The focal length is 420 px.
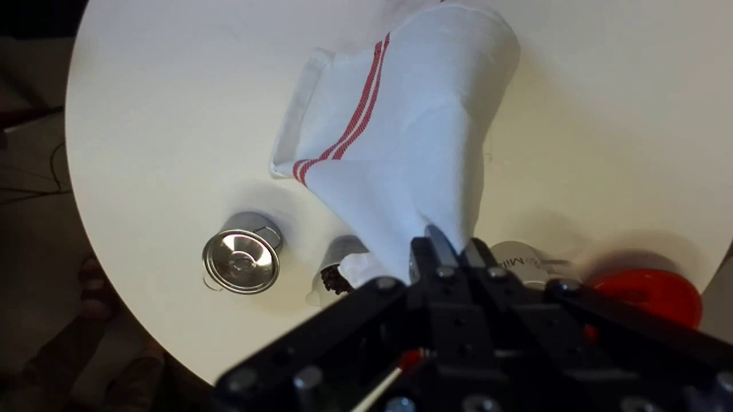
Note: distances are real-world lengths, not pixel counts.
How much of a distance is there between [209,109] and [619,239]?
582mm

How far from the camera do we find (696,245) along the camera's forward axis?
23.19 inches

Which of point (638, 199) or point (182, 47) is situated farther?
point (638, 199)

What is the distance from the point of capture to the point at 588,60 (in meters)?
0.49

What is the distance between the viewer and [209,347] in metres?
0.70

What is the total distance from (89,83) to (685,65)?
72.3 centimetres

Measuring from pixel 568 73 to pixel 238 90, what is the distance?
0.40 meters

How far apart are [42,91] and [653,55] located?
60.03 inches

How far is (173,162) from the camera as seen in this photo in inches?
22.28

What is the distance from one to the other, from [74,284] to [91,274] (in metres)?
0.14

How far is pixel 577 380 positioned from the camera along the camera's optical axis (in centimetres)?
8.0

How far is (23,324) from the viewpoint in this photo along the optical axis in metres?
1.58

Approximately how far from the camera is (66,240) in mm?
1428

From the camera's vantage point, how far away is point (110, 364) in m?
1.56

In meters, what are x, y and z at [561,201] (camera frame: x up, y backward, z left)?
(0.009, -0.571, -0.264)

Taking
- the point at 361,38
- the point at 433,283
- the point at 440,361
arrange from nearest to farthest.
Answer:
the point at 440,361
the point at 433,283
the point at 361,38

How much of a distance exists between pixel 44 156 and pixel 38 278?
18.80 inches

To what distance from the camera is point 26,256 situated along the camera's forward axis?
57.37 inches

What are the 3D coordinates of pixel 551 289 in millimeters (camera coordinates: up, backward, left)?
(-24, -125, -55)

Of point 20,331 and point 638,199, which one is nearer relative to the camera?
point 638,199

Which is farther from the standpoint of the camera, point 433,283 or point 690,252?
point 690,252

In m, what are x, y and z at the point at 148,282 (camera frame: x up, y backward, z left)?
(-0.117, -0.653, 0.340)

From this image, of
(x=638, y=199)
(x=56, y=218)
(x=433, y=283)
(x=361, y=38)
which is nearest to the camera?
(x=433, y=283)
